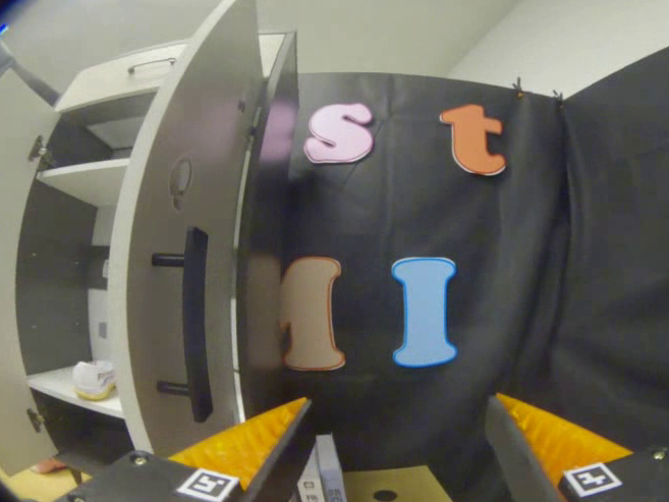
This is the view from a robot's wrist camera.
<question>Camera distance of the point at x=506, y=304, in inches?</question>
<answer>About 29.3 in</answer>
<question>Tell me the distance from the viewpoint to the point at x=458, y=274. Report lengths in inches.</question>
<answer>About 31.2 in</answer>
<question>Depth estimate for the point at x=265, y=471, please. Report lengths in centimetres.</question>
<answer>About 8.2 cm</answer>
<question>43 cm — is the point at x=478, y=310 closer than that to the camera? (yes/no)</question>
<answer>No</answer>
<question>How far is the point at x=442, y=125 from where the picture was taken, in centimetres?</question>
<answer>About 88.2 cm</answer>
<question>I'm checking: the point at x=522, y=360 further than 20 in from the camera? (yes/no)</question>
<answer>Yes</answer>
